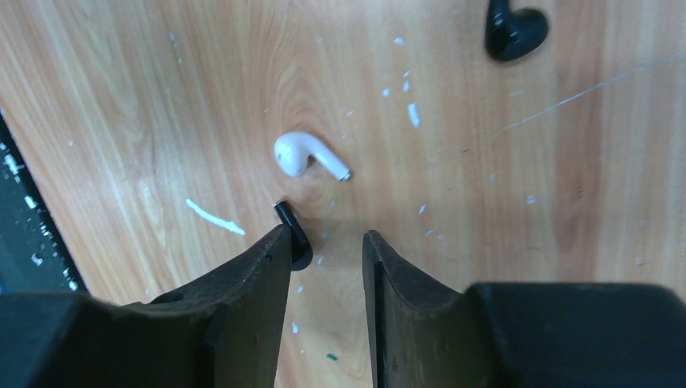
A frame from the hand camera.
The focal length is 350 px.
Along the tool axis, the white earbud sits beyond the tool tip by 1.9 centimeters.
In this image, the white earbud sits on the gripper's left.
